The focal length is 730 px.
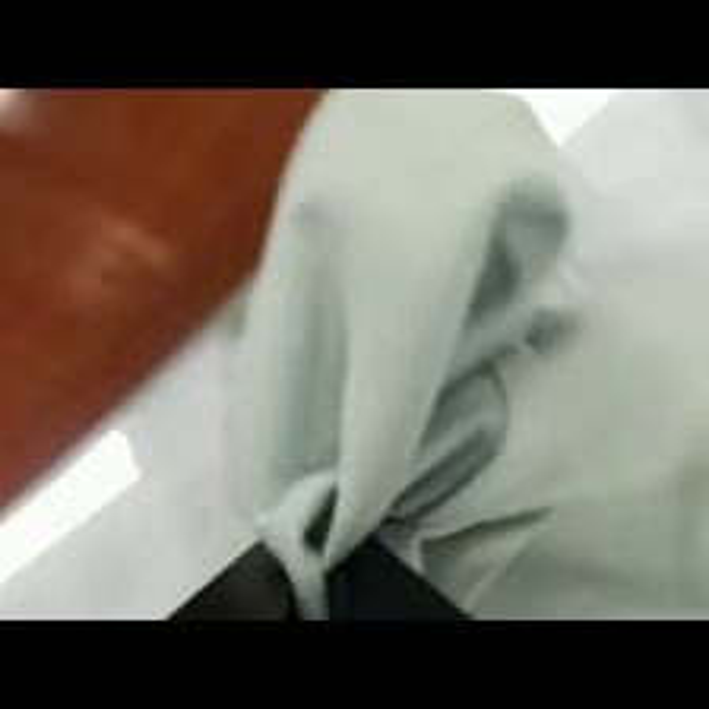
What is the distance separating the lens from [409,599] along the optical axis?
13.9cm

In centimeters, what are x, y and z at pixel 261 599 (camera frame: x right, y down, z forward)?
(-0.9, 4.0, 14.0)

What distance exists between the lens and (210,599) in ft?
0.463

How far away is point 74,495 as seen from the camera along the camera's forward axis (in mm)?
461

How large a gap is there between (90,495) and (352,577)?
0.332 meters

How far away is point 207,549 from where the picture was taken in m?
0.401

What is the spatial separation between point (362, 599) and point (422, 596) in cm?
1.2

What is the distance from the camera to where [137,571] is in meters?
0.423

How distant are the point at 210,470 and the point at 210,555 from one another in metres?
0.047

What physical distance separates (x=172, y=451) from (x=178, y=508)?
34 millimetres

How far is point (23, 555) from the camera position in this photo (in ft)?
1.554

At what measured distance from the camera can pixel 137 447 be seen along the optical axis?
443 mm

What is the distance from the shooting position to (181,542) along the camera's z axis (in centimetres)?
41.1

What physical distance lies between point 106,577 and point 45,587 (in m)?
0.052

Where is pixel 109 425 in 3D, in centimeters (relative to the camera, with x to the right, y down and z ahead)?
(-12.6, 2.0, 45.9)

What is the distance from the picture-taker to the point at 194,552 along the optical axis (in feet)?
1.329

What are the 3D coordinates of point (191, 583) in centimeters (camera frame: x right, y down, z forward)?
(-6.5, 10.5, 40.2)

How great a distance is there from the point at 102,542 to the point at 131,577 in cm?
3.1
